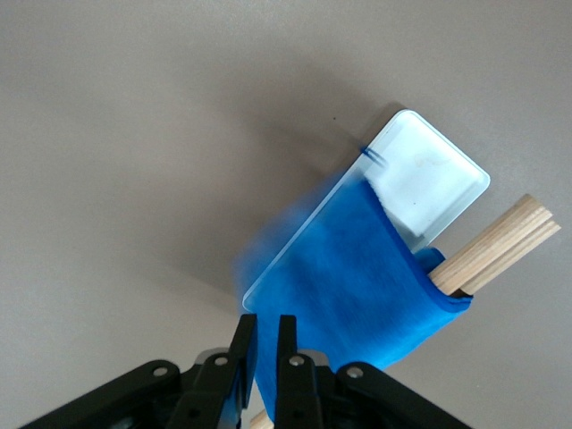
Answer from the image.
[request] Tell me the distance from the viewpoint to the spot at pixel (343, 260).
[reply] 244 mm
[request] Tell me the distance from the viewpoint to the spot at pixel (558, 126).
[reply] 286 mm
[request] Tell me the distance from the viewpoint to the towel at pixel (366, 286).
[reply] 223 mm
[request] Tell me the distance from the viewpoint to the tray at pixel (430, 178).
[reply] 299 mm
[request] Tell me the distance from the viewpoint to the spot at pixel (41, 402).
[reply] 421 mm
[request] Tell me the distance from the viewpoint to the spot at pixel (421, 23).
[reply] 248 mm
